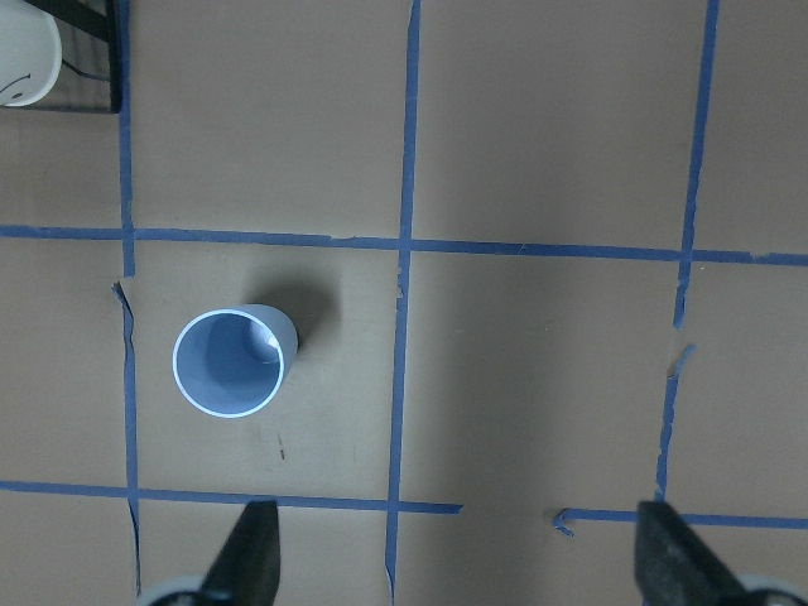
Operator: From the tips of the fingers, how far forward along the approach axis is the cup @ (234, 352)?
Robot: 353 millimeters
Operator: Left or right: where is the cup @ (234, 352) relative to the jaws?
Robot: left
